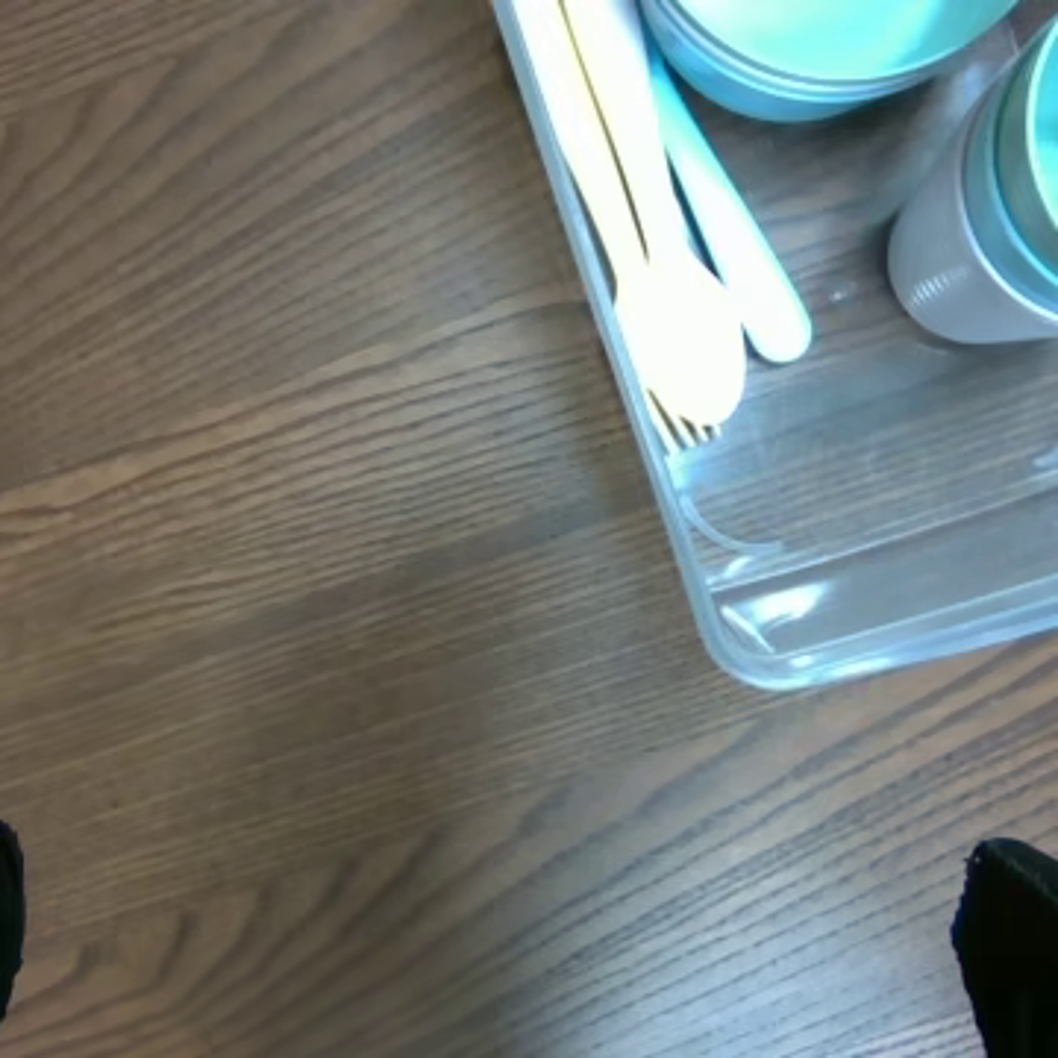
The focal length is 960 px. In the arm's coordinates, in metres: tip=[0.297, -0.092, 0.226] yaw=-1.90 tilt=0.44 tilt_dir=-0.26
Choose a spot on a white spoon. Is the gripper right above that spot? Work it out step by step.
White spoon: pixel (680, 304)
Where the gripper would land: (517, 619)
Offset right in the picture ≈ 0.051 m
Offset up in the picture ≈ 0.104 m
Picture right, in the arm's axes = (cos(yaw), sin(yaw)) = (cos(-1.90), sin(-1.90)) = (-0.323, -0.946)
Picture up, in the arm's axes = (-sin(yaw), cos(yaw)) = (0.946, -0.323)
Move = offset right · picture right + offset up · picture up = 0.051 · (-0.323, -0.946) + 0.104 · (0.946, -0.323) = (0.082, -0.082) m
Goal = tip + move = (0.297, -0.092) + (0.082, -0.082) = (0.379, -0.174) m
Distance to move = √(0.082² + (-0.082)²) = 0.116 m
Lined up (within 0.02 m)? 0.116 ≥ 0.02, so no
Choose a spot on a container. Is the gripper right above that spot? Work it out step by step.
Container: pixel (947, 495)
Where the gripper would land: (517, 619)
Offset right in the picture ≈ 0.145 m
Offset up in the picture ≈ 0.044 m
Picture right, in the arm's axes = (cos(yaw), sin(yaw)) = (cos(-1.90), sin(-1.90)) = (-0.323, -0.946)
Picture up, in the arm's axes = (-sin(yaw), cos(yaw)) = (0.946, -0.323)
Move = offset right · picture right + offset up · picture up = 0.145 · (-0.323, -0.946) + 0.044 · (0.946, -0.323) = (-0.005, -0.151) m
Goal = tip + move = (0.297, -0.092) + (-0.005, -0.151) = (0.292, -0.243) m
Distance to move = √((-0.005)² + (-0.151)²) = 0.151 m
Lined up (within 0.02 m)? 0.151 ≥ 0.02, so no
